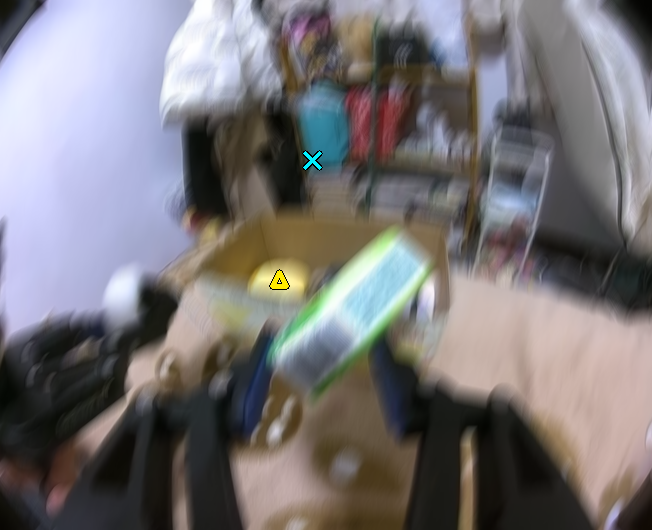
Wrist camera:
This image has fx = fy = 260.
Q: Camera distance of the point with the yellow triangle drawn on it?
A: 326 mm, roughly.
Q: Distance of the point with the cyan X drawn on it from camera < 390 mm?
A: no
